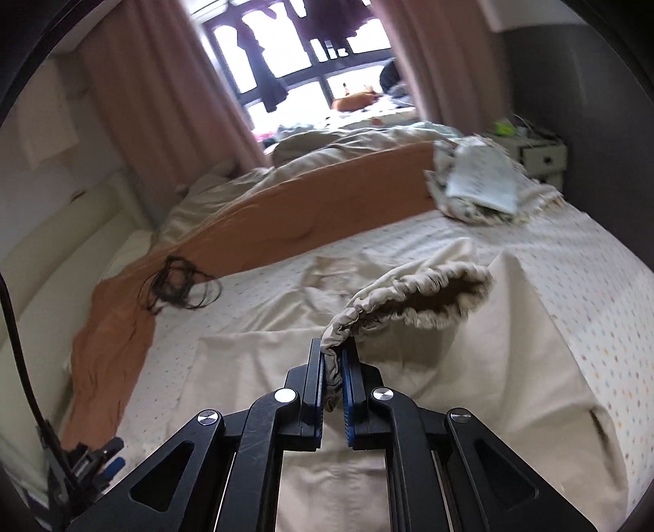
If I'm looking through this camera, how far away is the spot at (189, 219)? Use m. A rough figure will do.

Approx. 0.91 metres

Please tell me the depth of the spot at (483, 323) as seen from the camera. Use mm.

Approx. 274 millimetres

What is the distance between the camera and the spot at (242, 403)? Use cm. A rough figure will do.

Approx. 36 centimetres

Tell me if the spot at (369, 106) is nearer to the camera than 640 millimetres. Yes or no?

No

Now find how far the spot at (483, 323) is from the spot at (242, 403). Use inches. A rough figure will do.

Approx. 15 inches

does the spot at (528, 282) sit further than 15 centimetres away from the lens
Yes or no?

Yes

